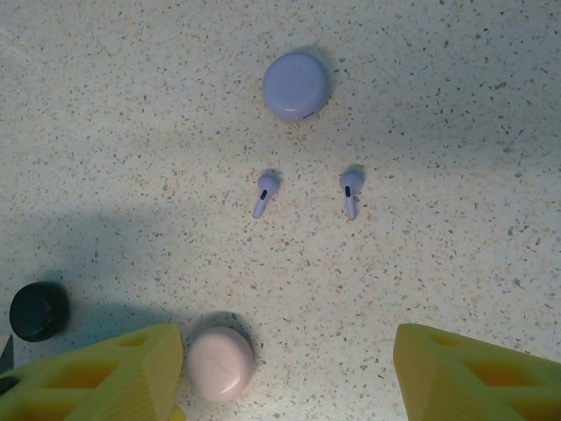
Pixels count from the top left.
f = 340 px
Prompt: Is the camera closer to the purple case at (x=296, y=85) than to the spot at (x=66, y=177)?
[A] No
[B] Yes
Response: B

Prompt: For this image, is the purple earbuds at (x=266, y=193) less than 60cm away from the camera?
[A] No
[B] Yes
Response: B

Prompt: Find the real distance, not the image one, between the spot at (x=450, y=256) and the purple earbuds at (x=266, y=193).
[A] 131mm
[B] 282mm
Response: A

